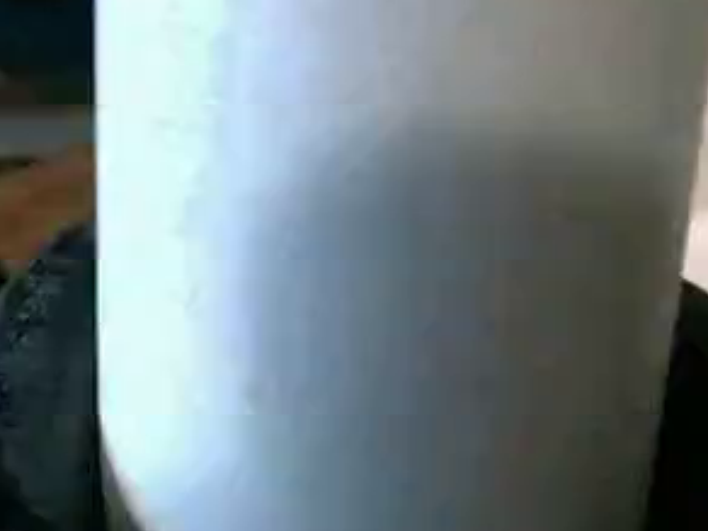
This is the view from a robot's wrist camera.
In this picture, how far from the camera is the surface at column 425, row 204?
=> 6.2 centimeters
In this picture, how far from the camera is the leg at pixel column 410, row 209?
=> 6.2 centimeters
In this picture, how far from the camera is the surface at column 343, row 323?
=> 6.5 centimeters
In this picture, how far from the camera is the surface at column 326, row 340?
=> 6.5 centimeters
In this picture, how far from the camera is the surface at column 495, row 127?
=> 6.1 centimeters
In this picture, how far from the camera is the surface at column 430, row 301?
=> 6.4 centimeters
